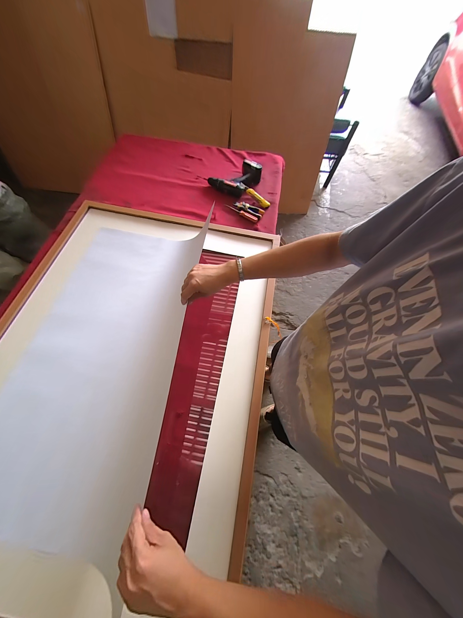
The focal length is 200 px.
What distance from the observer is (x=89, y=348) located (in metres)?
0.617

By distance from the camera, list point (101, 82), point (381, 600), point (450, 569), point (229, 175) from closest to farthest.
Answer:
point (450, 569) < point (381, 600) < point (229, 175) < point (101, 82)

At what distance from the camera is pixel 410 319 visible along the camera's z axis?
0.700 ft

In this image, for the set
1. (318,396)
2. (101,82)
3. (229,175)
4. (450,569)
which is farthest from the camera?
(101,82)

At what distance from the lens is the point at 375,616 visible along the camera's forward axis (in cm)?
89.6

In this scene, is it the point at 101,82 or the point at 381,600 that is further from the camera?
the point at 101,82

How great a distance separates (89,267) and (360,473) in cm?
89.2

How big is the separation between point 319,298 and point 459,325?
153.8cm

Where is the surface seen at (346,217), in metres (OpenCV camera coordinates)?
(1.188, -0.942, 2.024)

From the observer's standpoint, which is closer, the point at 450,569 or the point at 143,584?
the point at 450,569

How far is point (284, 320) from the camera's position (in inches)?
60.40

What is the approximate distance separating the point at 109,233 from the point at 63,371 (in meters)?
0.522

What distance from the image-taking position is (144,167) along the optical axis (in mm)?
999

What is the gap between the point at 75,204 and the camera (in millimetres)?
893

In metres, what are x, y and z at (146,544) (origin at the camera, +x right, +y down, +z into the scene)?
(-0.131, 0.365, 0.305)

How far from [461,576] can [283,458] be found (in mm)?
1239

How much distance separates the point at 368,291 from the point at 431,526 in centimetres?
23.6

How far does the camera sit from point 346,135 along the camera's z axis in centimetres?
179.0

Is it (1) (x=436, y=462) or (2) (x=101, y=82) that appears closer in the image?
(1) (x=436, y=462)

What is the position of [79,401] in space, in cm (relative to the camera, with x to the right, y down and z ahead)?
(-44.3, 27.0, 57.3)

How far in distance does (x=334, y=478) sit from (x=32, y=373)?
79.2 cm

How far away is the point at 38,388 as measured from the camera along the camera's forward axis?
1.851ft

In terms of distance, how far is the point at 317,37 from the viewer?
1581 millimetres
